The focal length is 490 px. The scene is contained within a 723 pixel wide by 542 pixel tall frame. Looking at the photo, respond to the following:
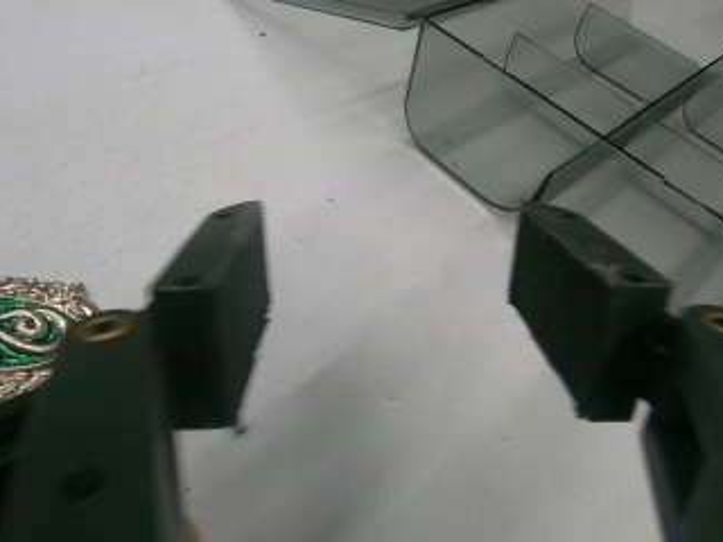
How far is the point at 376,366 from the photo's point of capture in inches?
5.10

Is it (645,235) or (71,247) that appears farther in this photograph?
(645,235)

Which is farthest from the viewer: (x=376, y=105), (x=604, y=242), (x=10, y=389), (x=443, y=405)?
(x=376, y=105)

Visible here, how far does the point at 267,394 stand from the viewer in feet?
0.396

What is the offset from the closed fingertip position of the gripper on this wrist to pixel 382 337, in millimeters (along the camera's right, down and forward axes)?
(0, 23, 27)

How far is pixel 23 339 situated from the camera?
4.35 inches

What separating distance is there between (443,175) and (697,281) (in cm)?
9.1

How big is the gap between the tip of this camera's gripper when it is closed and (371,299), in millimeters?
37

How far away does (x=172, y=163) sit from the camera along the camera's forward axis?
0.528 ft

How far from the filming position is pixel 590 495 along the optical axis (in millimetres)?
118

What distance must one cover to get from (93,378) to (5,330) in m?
0.065

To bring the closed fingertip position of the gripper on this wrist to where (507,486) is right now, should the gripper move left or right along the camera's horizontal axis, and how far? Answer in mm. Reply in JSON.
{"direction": "right", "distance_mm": 29}

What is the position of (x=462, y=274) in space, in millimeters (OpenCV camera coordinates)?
(31, 1, 153)

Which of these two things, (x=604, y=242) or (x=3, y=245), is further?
(x=3, y=245)

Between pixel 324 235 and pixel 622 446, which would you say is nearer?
pixel 622 446

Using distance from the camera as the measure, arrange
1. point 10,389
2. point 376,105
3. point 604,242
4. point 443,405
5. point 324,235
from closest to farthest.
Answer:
point 604,242 < point 10,389 < point 443,405 < point 324,235 < point 376,105

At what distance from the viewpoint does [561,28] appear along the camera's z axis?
0.741 ft

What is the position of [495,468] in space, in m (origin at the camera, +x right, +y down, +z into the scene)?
(0.033, 0.048, 0.119)

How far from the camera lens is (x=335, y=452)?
0.377 feet

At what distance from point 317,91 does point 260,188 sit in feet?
0.196

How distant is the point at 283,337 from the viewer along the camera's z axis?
0.130 meters

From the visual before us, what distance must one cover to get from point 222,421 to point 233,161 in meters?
0.110

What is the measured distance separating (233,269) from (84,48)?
16.5 cm

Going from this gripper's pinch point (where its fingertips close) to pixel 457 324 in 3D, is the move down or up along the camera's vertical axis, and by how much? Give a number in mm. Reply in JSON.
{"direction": "down", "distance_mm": 20}

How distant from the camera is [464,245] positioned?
160 millimetres

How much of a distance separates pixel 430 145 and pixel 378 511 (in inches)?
4.88

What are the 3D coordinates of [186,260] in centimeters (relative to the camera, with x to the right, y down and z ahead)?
(-2.9, -0.2, 8.0)
